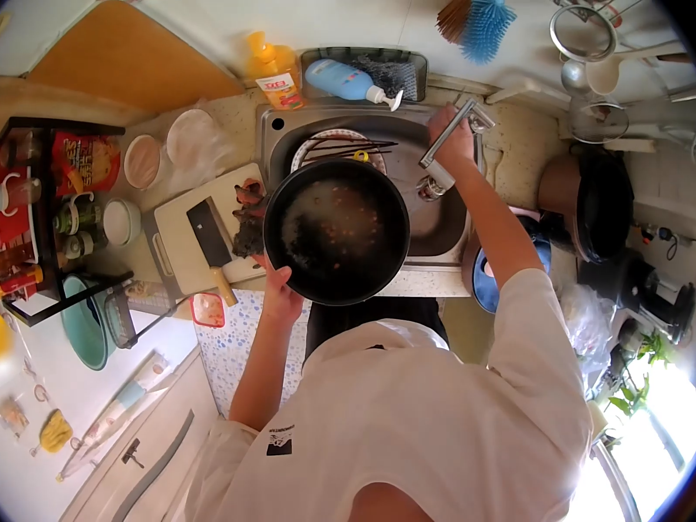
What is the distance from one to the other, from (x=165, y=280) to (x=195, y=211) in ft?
0.819

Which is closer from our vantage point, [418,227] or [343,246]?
[343,246]

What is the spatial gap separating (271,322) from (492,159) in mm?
633

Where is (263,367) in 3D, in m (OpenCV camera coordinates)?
(-0.146, 0.188, 0.429)

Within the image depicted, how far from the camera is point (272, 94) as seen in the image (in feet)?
1.501

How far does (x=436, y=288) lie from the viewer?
0.679 metres

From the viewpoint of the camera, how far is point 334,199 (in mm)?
513

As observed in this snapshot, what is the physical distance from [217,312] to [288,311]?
1261 mm

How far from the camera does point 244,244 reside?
1.929 ft

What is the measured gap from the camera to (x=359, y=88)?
40.7 cm

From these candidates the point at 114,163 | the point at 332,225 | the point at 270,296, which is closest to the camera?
the point at 270,296

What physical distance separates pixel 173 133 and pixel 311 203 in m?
0.392

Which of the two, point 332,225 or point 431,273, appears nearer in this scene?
point 332,225

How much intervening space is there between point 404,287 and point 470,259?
7.62 inches

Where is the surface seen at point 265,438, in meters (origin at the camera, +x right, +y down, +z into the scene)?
(-0.096, 0.219, 0.265)

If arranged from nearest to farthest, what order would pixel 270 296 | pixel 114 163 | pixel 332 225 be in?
pixel 270 296 → pixel 332 225 → pixel 114 163

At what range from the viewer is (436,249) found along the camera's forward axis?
84.6cm

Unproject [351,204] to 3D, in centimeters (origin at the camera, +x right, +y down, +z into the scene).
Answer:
(0.7, -11.0, 51.3)

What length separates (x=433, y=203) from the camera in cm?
78.5

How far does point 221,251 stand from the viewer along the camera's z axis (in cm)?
64.5

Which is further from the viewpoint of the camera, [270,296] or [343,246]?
[343,246]

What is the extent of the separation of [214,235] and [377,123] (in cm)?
118.2

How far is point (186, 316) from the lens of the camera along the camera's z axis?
134.5 centimetres
